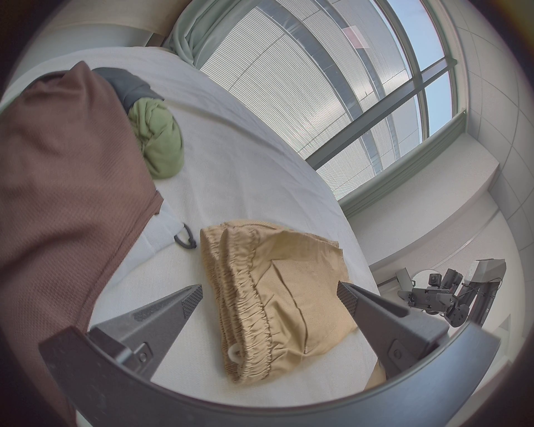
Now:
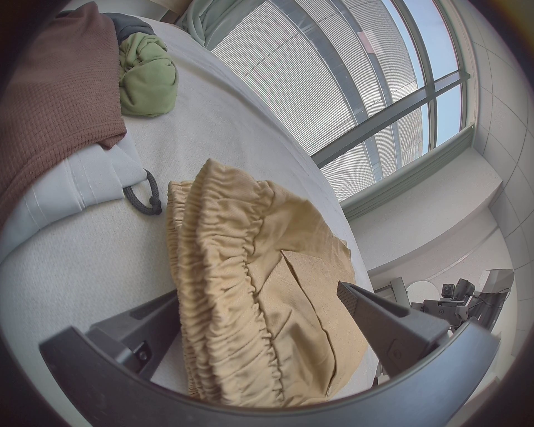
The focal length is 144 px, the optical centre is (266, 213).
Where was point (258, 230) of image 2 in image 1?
[253, 255]
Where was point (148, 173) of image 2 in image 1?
[184, 224]
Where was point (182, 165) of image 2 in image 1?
[201, 212]
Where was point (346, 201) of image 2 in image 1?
[346, 197]
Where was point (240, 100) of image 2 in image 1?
[234, 127]
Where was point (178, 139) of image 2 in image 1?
[194, 191]
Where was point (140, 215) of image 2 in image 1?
[185, 250]
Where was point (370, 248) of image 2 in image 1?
[372, 242]
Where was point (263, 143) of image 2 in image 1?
[256, 168]
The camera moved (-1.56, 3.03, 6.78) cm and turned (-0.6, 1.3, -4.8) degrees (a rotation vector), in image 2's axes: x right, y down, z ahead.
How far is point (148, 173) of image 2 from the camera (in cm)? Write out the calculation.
In image 1: (184, 224)
Lens distortion: too large to triangulate
Depth ~ 7.8 cm
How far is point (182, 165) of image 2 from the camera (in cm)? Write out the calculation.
In image 1: (201, 212)
Lens distortion: too large to triangulate
Depth ~ 11.0 cm
